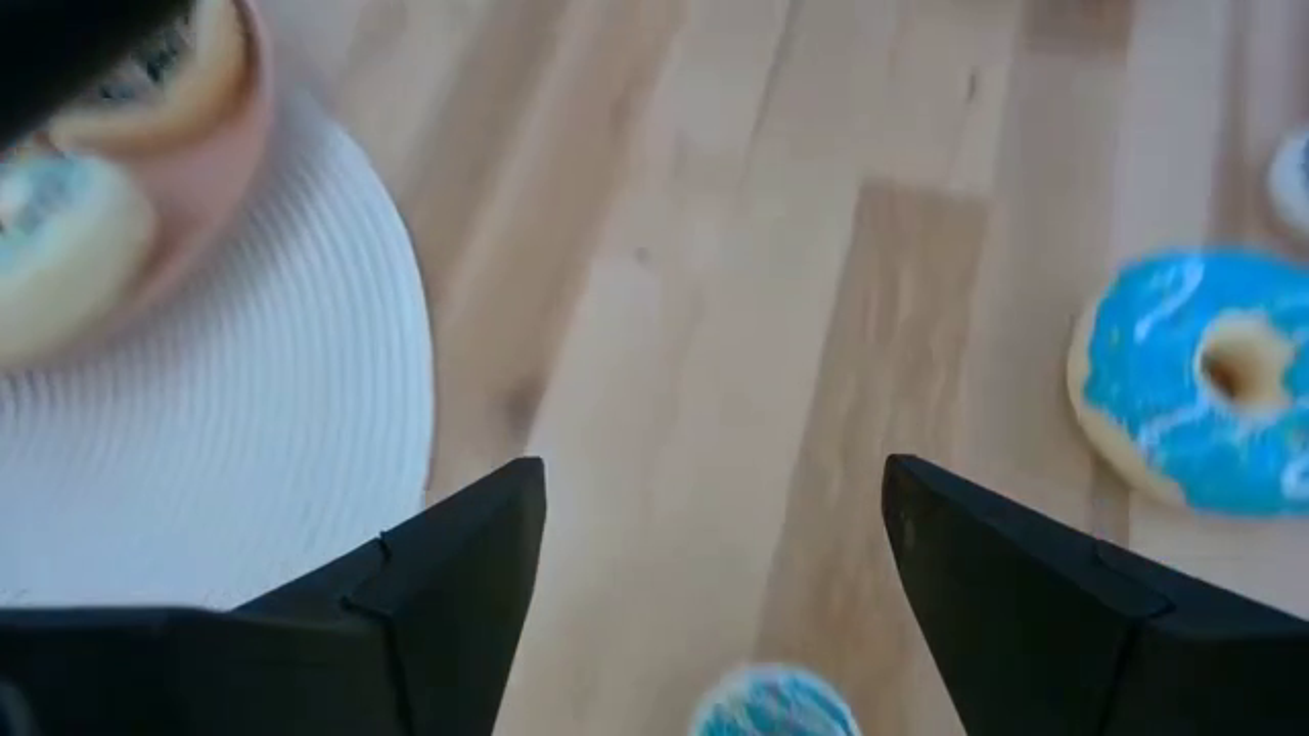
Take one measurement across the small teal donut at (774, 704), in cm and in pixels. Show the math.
Real size ≈ 3.9 cm
Edges: (702, 700), (843, 700)
Size in the image = 843 - 702 = 141 px
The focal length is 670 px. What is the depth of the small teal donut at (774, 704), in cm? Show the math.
Distance = focal length · real size / size in the image = 670 · 3.9 / 141 = 18.5 cm
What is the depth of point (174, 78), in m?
0.234
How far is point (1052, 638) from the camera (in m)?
0.068
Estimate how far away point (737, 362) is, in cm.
22.6
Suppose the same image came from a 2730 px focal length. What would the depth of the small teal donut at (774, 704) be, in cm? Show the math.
Distance = focal length · real size / size in the image = 2730 · 3.9 / 141 = 75.5 cm
